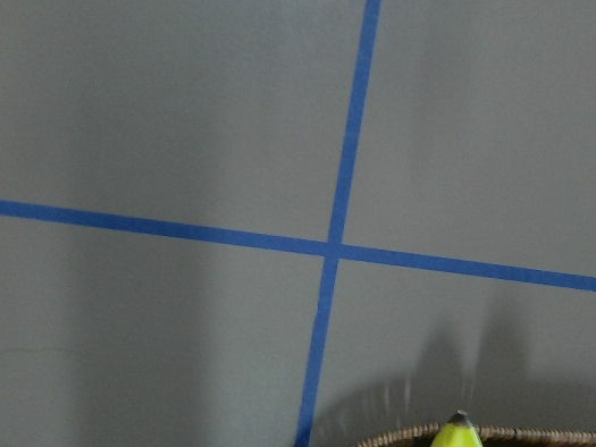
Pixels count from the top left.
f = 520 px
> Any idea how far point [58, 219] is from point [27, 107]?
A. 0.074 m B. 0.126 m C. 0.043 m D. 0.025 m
A
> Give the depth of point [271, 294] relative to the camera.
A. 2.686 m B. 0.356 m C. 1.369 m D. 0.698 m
B
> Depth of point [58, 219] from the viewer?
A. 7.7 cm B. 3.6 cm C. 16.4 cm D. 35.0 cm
D
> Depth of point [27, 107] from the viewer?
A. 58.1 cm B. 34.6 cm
B
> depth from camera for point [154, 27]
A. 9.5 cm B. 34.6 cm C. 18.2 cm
B
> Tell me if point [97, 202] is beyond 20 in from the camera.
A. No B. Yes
A
